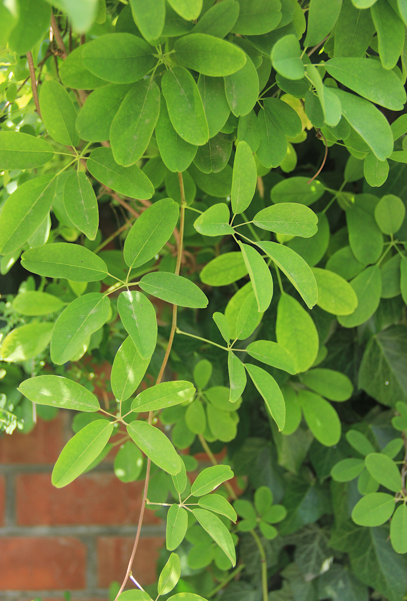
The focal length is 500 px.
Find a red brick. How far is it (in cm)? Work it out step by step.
Location: (79, 501)
Edge pixels: (17, 499), (154, 514)
Size in pixels = √((154 − 17)² + (514 − 499)²) = 138 px
Real size ≈ 19.5 cm
Depth = focal length × real size / size in pixels = 500 × 19.5 / 138 = 70.7 cm
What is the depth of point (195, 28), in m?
0.265
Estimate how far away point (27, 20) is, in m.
0.240
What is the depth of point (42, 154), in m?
0.302
